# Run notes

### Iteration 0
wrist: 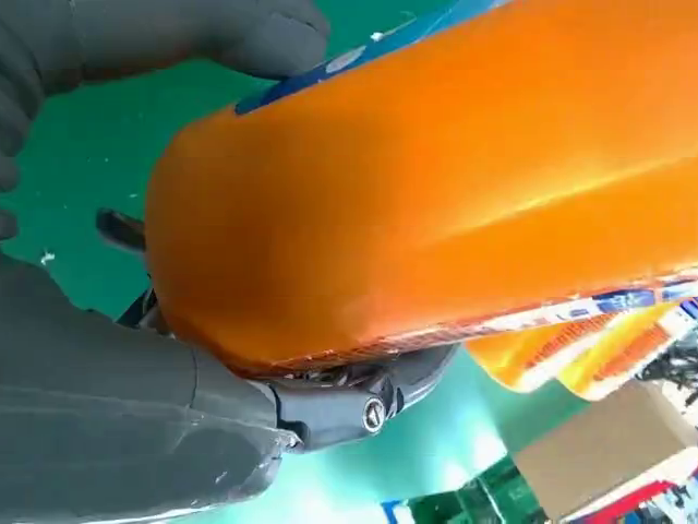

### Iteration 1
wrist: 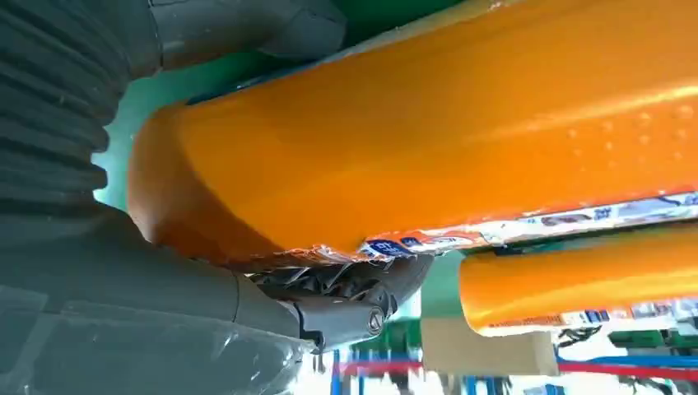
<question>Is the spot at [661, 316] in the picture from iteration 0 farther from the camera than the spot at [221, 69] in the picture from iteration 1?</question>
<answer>yes</answer>
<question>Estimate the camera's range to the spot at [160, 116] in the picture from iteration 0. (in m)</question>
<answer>0.165 metres</answer>
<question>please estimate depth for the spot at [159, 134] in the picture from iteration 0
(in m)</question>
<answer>0.170 metres</answer>
